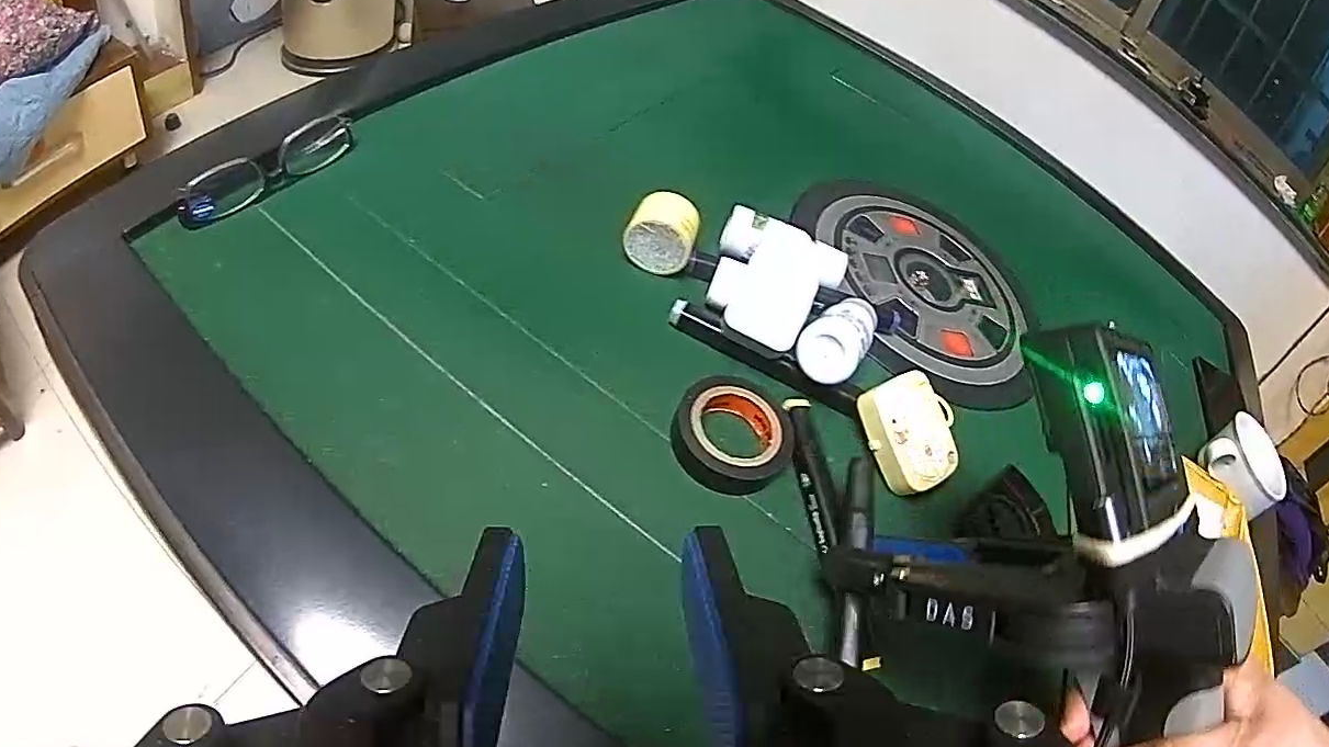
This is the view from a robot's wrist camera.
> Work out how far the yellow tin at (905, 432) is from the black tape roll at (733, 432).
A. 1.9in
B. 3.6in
B. 3.6in
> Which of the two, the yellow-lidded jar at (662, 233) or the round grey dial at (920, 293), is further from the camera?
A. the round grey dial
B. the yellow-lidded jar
A. the round grey dial
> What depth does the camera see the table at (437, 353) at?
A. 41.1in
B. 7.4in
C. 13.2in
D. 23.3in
C. 13.2in
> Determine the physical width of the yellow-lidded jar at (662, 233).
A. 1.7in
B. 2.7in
A. 1.7in
